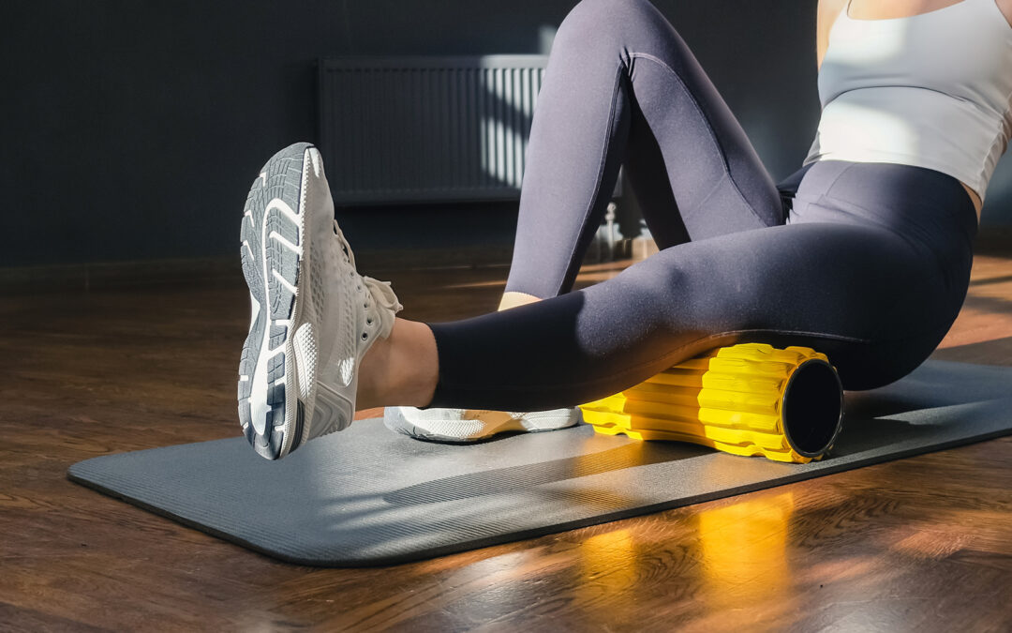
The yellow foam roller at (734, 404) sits 193.2 centimetres from the camera.
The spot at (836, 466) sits 192.3 centimetres from the camera.
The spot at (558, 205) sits 198.1 centimetres from the camera.
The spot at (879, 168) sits 204.7 centimetres from the camera.
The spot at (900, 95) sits 210.9 centimetres from the camera.
